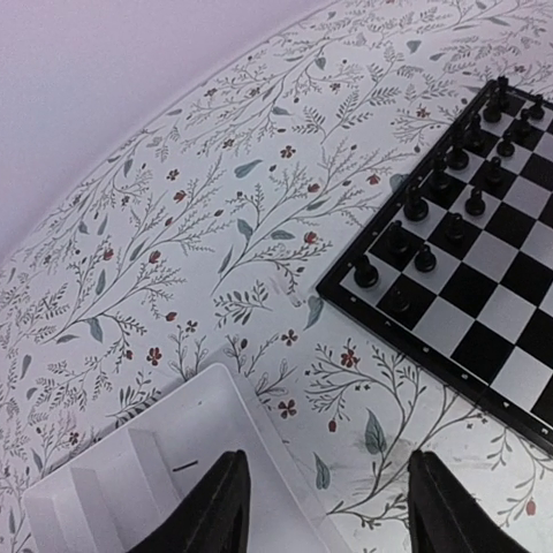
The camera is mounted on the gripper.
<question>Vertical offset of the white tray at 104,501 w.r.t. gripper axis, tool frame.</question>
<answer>Down 208 millimetres.</answer>
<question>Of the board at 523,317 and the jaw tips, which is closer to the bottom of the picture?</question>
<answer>The jaw tips.</answer>
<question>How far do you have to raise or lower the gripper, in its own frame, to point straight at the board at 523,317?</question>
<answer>Down 45 millimetres.</answer>
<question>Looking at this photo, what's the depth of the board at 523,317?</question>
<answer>241 millimetres.</answer>
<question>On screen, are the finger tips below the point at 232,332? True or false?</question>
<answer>True.</answer>
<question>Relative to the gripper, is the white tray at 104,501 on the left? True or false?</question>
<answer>True.</answer>
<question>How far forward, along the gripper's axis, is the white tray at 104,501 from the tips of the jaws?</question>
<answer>89 millimetres.</answer>
